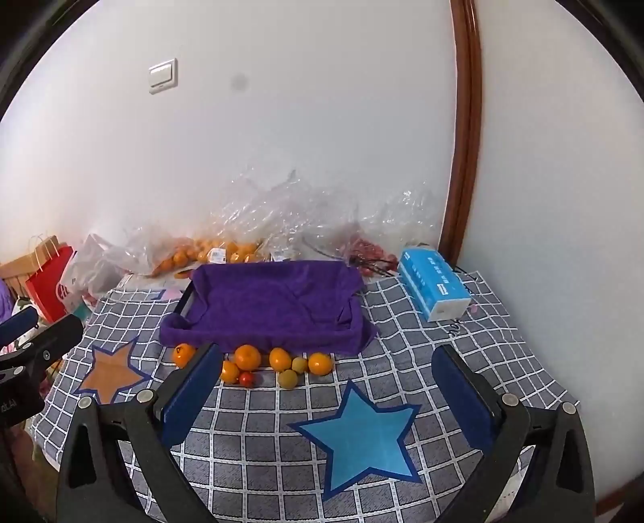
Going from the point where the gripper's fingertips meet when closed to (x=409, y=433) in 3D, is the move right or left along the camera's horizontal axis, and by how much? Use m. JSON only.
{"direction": "right", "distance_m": 0.102}

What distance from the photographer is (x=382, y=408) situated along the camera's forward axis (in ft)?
0.943

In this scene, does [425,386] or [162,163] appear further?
[162,163]

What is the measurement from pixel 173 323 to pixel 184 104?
0.520 meters

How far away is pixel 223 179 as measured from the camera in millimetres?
564

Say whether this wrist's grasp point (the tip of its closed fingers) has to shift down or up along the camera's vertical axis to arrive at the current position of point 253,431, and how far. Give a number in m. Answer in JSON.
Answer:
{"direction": "down", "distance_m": 0.159}

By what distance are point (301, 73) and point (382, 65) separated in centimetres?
19.9

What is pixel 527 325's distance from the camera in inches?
15.92

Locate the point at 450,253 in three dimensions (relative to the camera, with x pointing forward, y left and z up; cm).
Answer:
(70.3, -38.3, 6.4)

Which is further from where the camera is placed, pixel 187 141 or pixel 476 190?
pixel 476 190

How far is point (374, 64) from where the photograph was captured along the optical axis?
0.434 metres

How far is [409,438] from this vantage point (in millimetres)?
248

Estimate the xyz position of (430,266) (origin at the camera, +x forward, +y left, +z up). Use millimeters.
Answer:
(450, -200, 13)

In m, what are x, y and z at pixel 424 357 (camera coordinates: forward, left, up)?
(0.350, -0.151, -0.131)

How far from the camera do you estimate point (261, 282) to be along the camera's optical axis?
0.511 meters

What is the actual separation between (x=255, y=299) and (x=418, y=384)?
32.9 centimetres

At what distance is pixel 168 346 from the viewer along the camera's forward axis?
0.357 metres

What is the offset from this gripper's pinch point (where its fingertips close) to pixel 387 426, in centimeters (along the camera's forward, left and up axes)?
(13.5, -7.5, -15.7)

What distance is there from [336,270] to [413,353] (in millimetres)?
236

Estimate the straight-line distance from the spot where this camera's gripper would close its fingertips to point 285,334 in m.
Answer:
0.244

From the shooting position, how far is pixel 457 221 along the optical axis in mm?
648

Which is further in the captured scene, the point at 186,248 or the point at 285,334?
the point at 186,248

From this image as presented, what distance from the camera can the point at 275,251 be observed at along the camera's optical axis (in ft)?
1.811

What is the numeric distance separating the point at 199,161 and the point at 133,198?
0.820ft

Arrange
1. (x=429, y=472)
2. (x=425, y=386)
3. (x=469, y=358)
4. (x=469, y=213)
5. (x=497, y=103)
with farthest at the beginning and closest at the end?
(x=469, y=213)
(x=497, y=103)
(x=469, y=358)
(x=425, y=386)
(x=429, y=472)

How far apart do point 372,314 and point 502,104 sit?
59.1cm

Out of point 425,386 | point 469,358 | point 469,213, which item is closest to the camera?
point 425,386
